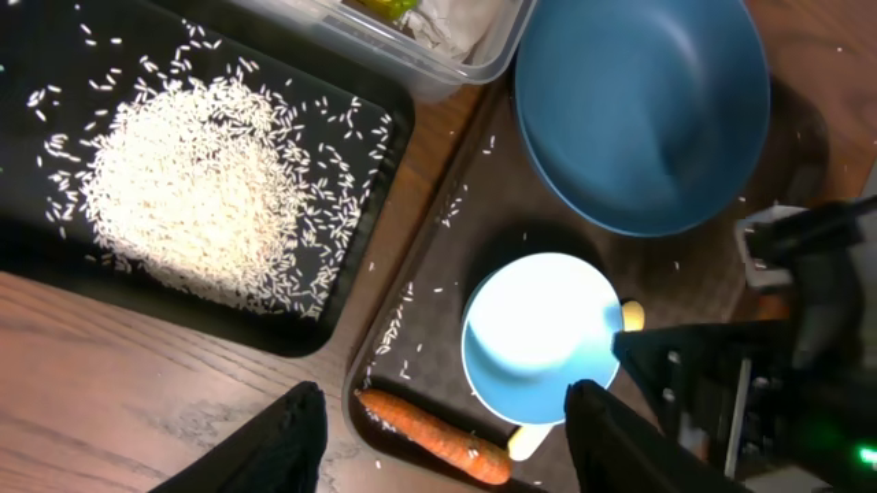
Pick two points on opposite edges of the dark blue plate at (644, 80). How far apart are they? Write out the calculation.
Physical size ≈ 18.5 cm
Edges: (518, 118), (768, 118)
Apparent size = 768 - 518 = 250 px
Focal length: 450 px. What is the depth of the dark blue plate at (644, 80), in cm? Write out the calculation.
Depth = focal length × physical size / apparent size = 450 × 18.5 / 250 = 33.3 cm
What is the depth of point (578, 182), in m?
0.35
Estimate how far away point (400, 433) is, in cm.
32.9
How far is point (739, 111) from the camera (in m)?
0.34
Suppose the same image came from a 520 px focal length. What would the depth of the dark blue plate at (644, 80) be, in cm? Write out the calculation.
Depth = focal length × physical size / apparent size = 520 × 18.5 / 250 = 38.5 cm
